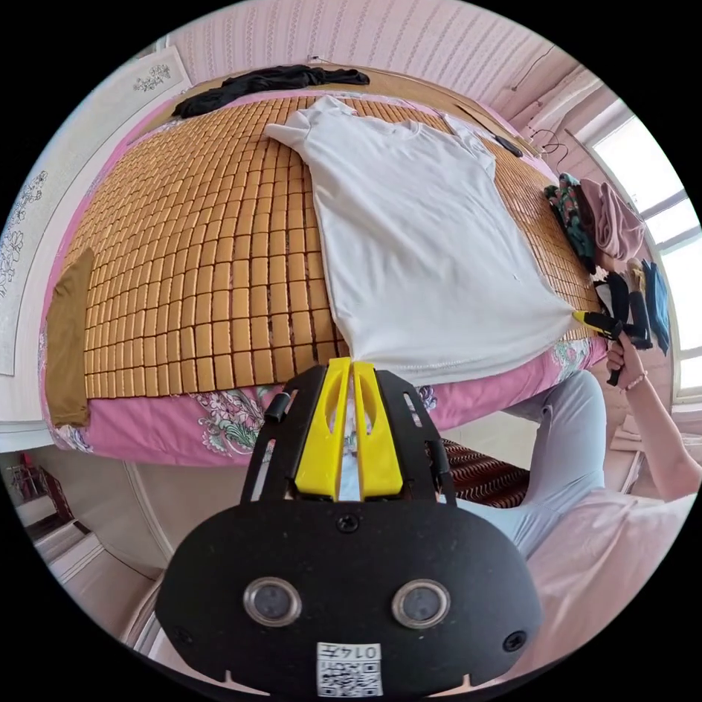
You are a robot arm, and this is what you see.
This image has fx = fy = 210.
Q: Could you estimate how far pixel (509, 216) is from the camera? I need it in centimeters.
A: Roughly 37.3 centimeters.
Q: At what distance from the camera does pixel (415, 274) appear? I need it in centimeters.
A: It's roughly 28.4 centimeters from the lens.
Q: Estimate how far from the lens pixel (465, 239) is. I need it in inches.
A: Approximately 12.4 inches.
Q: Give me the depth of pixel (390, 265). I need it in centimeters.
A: Looks like 28.2 centimeters.
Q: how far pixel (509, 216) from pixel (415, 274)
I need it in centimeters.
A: It comes to 39.8 centimeters.
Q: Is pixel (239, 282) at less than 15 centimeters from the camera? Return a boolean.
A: false
